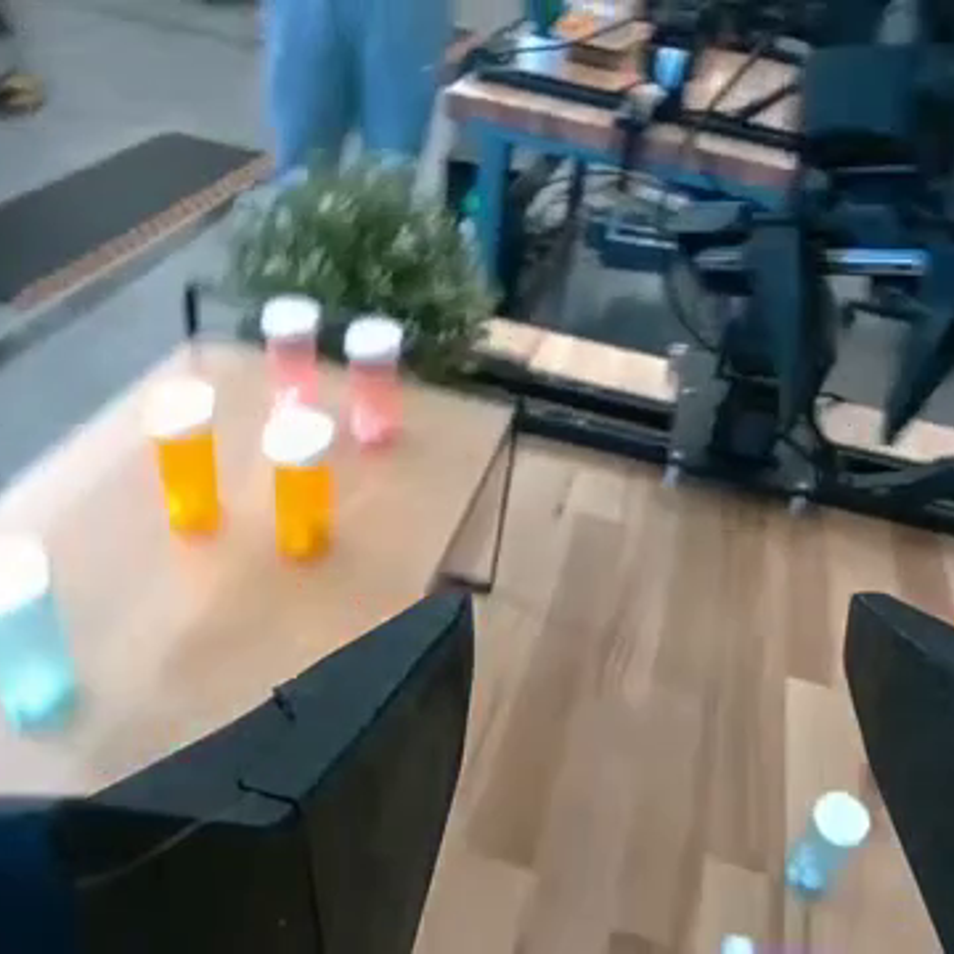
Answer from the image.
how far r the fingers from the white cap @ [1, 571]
10.0 inches

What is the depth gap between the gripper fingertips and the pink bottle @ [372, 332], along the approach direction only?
12.8 inches

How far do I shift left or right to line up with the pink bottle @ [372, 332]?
4.8 inches to the left

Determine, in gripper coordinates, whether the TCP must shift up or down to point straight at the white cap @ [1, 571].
down

